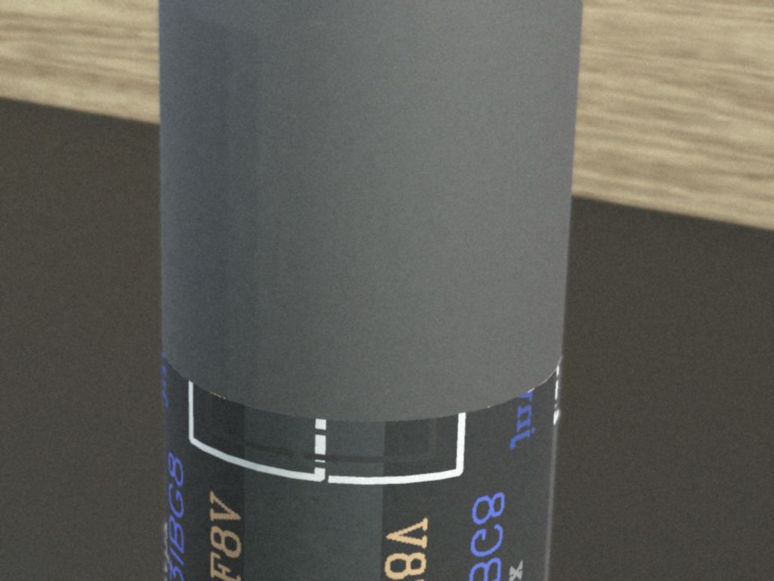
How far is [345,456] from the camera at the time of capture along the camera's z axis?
399 mm

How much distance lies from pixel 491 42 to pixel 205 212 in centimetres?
6.7

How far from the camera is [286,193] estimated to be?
38.3cm

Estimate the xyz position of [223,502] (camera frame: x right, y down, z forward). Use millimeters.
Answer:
(-34, 44, 413)

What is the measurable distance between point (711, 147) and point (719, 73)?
0.405 ft

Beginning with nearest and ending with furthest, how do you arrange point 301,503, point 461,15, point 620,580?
point 461,15 < point 301,503 < point 620,580

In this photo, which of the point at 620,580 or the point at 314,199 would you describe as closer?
the point at 314,199

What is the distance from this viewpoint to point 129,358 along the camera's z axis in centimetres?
260.5

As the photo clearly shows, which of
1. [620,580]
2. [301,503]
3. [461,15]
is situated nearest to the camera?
[461,15]

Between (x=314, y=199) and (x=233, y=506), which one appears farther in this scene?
(x=233, y=506)

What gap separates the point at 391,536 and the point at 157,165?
308.4 centimetres

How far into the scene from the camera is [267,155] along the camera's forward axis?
0.382 m

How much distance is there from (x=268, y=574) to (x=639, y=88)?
2890 millimetres

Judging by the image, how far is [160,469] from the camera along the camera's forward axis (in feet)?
7.512

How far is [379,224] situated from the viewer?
38.2 centimetres

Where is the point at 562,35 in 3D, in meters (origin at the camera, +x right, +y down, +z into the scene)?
(0.035, -0.050, 0.392)

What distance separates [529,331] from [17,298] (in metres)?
2.463

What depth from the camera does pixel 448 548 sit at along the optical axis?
411mm

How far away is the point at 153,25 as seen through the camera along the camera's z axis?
11.979ft

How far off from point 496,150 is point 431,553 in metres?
0.086

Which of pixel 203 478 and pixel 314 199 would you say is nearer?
pixel 314 199

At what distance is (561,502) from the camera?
7.337 feet

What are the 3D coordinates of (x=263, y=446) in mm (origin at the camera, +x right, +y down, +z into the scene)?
(-25, 32, 403)
